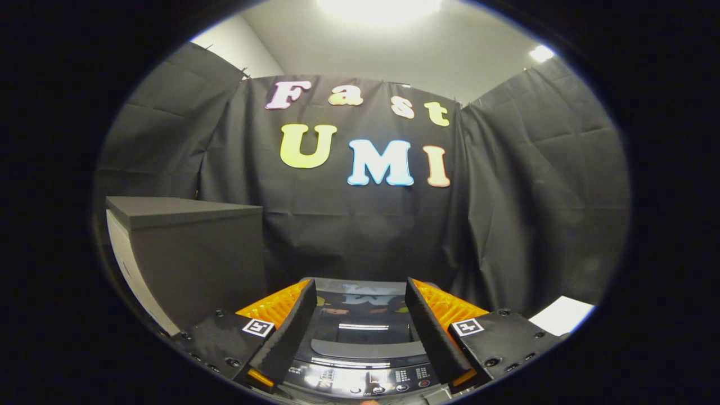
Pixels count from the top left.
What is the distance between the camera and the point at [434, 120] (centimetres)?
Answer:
108.2 centimetres
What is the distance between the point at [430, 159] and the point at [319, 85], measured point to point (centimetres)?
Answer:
95.4 centimetres
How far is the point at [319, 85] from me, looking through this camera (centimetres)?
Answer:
96.6 centimetres
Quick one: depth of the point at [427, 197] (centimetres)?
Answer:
99.7 centimetres
